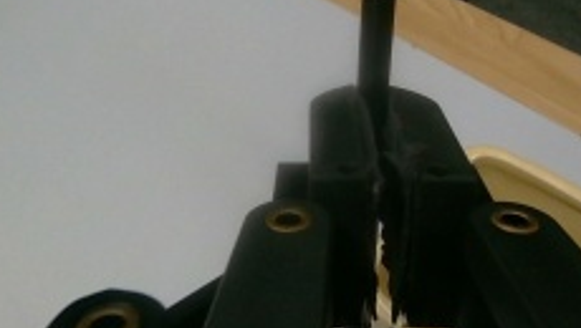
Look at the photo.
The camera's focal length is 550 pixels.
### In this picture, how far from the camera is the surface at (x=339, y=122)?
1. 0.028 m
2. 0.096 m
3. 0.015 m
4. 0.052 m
2

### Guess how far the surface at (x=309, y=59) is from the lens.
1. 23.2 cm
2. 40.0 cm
2

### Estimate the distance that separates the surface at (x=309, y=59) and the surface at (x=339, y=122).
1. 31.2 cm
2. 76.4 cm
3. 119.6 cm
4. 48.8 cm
1

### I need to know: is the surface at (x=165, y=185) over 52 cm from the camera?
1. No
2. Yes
1

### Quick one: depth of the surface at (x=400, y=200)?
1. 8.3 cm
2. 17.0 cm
1

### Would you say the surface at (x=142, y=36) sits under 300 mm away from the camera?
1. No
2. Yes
1

